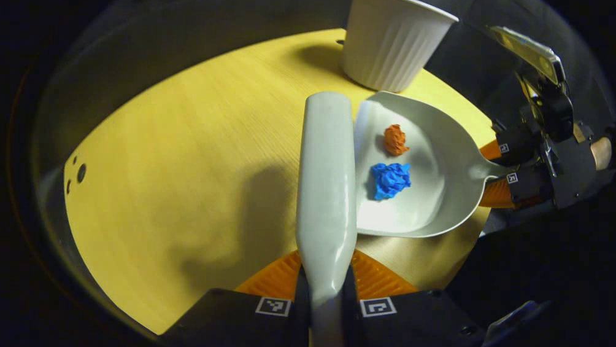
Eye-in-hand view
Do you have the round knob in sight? no
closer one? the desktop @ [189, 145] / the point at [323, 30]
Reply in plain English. The desktop @ [189, 145], by the look of it.
